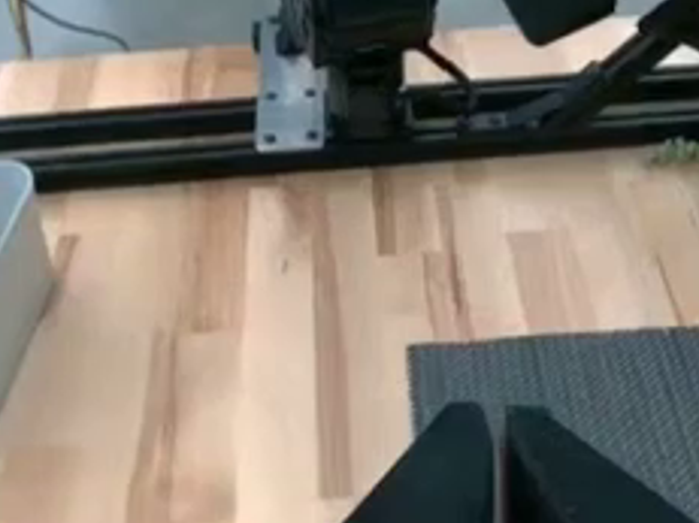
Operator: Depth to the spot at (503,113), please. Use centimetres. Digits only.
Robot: 74
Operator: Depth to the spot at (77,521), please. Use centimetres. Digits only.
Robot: 52
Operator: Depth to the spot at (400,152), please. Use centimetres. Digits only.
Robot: 71
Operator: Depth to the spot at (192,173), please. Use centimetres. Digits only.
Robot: 72
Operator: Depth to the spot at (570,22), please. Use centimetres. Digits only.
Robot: 22
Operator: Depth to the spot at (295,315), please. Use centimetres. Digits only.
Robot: 62
